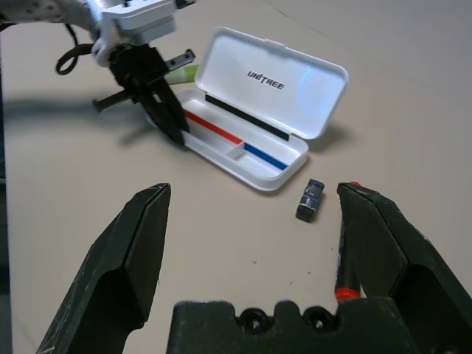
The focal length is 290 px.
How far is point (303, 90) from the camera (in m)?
0.335
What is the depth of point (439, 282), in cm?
6.9
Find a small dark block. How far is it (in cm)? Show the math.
Pixel: (310, 200)
Endpoints: (302, 197), (319, 204)
Size in pixels = √((319 − 302)² + (204 − 197)²) = 18 px
Physical size ≈ 1.8 cm
Depth = focal length × physical size / size in pixels = 290 × 1.8 / 18 = 29.0 cm
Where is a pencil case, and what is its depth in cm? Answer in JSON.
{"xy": [254, 125], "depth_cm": 36.4}
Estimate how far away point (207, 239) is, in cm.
25.1
